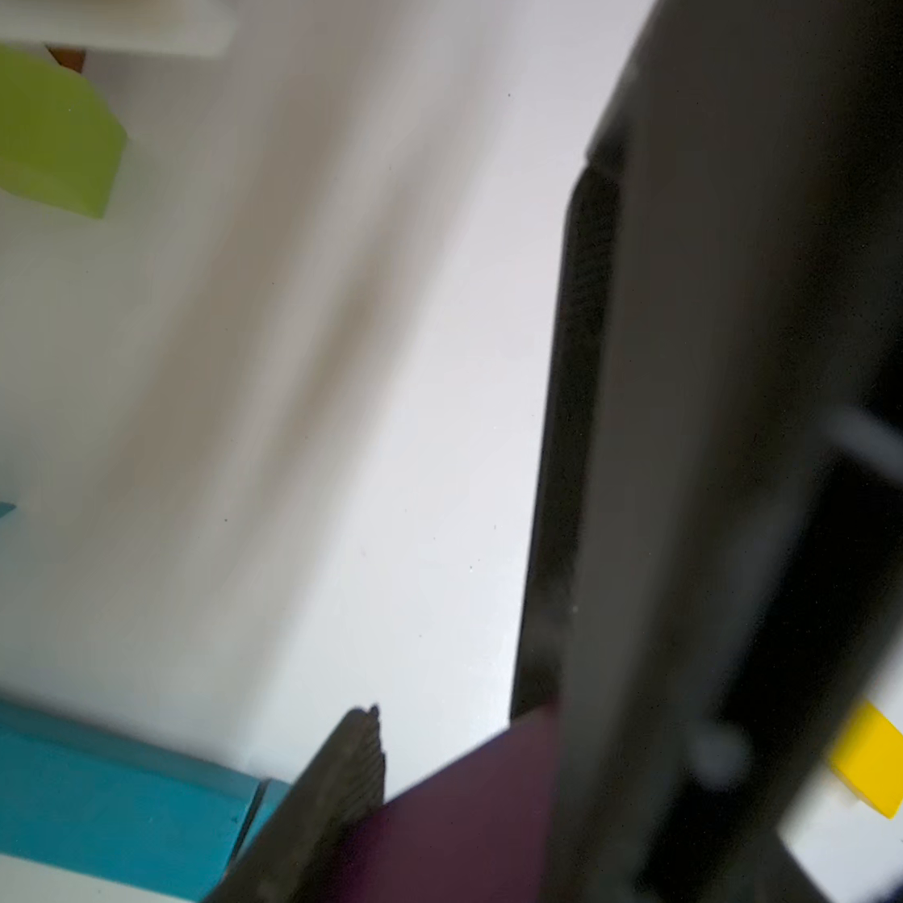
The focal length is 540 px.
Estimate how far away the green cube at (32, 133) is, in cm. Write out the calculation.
True size ≈ 4.0 cm
Edges: (10, 194), (58, 65)
Size in pixels = √((58 - 10)² + (194 - 65)²) = 138 px
Depth = focal length · true size / size in pixels = 540 · 4.0 / 138 = 15.7 cm
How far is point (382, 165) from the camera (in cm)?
20.6
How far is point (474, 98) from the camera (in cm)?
21.6
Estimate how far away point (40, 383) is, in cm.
17.3
